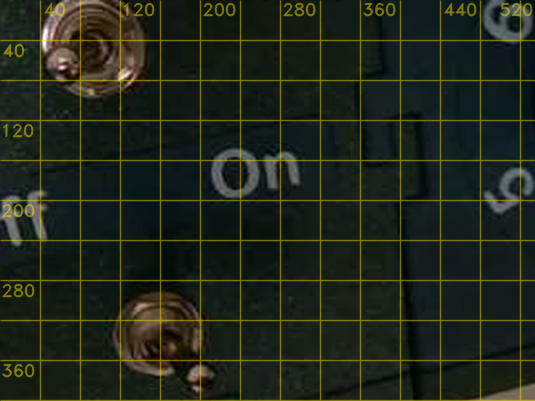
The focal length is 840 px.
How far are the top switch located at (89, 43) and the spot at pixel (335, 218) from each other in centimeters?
5cm
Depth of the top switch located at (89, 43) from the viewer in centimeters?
14cm
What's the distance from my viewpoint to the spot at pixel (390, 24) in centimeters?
15cm
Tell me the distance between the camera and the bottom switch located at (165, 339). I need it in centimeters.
15cm
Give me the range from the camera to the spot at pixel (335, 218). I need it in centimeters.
16cm
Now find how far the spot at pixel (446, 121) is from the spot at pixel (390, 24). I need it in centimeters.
2cm
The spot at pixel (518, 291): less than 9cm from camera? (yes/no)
no
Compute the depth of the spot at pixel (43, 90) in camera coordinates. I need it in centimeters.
14cm
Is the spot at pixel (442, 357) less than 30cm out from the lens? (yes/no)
yes
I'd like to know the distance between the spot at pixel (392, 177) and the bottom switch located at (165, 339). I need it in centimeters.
5cm
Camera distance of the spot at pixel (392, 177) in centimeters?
16cm
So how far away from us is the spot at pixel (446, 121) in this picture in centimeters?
16cm
